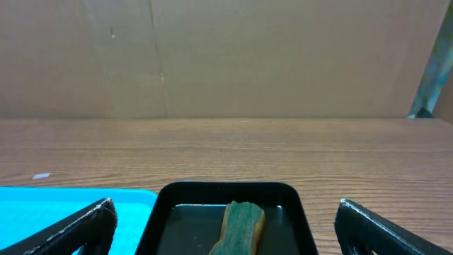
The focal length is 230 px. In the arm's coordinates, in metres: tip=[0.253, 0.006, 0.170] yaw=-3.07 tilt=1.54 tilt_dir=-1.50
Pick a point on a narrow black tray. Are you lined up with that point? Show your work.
Narrow black tray: at (191, 230)
Where the gripper would land if lowered vertically: below the image
Error right in the image ≈ -0.047 m
Error up in the image ≈ 0.139 m
Image right, in the arm's axes = (cos(yaw), sin(yaw)) = (cos(-3.07), sin(-3.07)) = (-0.997, -0.072)
Image up, in the arm's axes = (-sin(yaw), cos(yaw)) = (0.072, -0.997)
Move = error right × image right + error up × image up = -0.047 × (-0.997, -0.072) + 0.139 × (0.072, -0.997) = (0.057, -0.135) m
Target = tip + move = (0.253, 0.006) + (0.057, -0.135) = (0.310, -0.129) m
Distance to move = √(0.057² + (-0.135)²) = 0.147 m
Lined up (within 0.02 m)? 0.147 ≥ 0.02, so no
